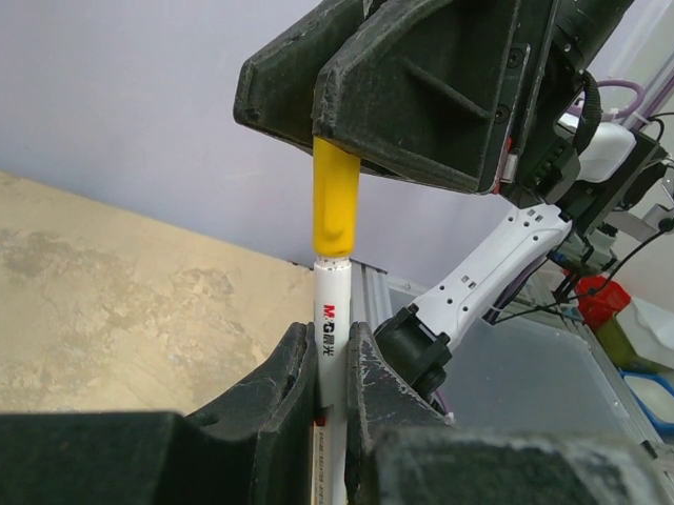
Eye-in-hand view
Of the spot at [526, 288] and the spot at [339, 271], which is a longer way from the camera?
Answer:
The spot at [526, 288].
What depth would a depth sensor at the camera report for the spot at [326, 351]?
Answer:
12.2 cm.
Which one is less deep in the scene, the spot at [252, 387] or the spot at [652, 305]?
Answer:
The spot at [252, 387].
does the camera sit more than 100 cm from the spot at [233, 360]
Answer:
No.
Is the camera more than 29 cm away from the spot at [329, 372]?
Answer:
No.
